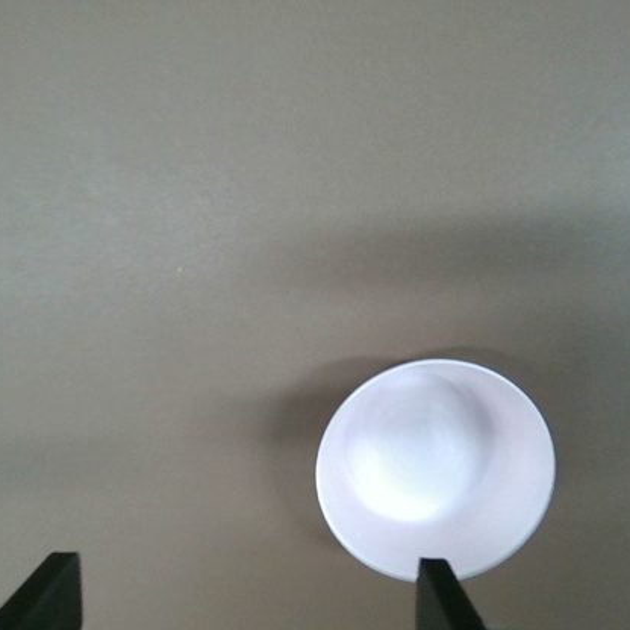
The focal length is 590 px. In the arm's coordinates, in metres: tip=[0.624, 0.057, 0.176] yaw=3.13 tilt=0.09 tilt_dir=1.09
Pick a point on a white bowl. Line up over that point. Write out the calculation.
White bowl: pixel (435, 465)
Where the gripper would land: (280, 428)
Offset right in the picture ≈ 0.087 m
Offset up in the picture ≈ -0.022 m
Picture right, in the arm's axes = (cos(yaw), sin(yaw)) = (cos(3.13), sin(3.13)) = (-1.000, 0.012)
Picture up, in the arm's axes = (-sin(yaw), cos(yaw)) = (-0.012, -1.000)
Move = offset right · picture right + offset up · picture up = 0.087 · (-1.000, 0.012) + (-0.022) · (-0.012, -1.000) = (-0.087, 0.023) m
New position = tip + move = (0.624, 0.057) + (-0.087, 0.023) = (0.537, 0.080) m
Distance to move = √((-0.087)² + 0.023²) = 0.090 m
Already lined up (within 0.02 m)? 0.090 ≥ 0.02, so no
